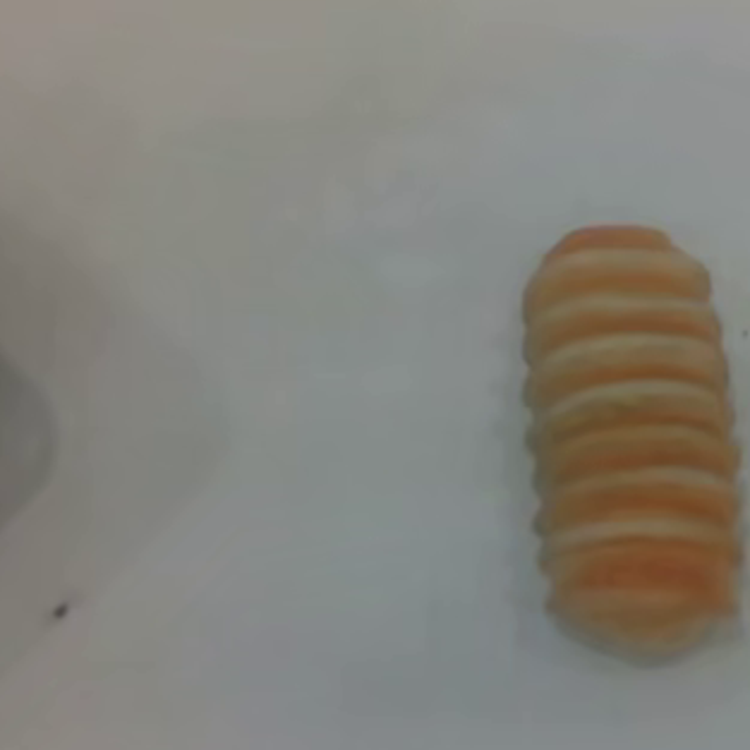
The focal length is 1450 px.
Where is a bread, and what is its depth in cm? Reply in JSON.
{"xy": [633, 446], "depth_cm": 42.5}
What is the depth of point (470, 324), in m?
0.51
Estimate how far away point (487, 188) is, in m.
0.54
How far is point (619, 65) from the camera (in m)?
0.56
